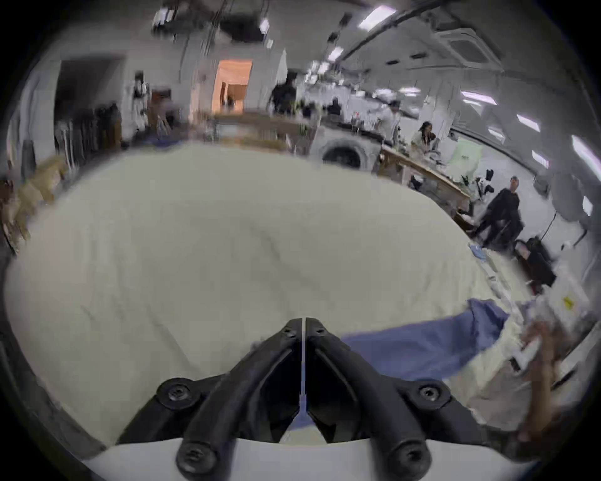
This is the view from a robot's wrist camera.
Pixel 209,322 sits 18.3 cm from the camera.
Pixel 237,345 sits 17.3 cm from the camera.
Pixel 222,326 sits 18.5 cm from the camera.
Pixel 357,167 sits 143.9 cm from the camera.
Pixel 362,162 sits 139.8 cm from the camera.
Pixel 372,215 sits 52.2 cm from the camera.
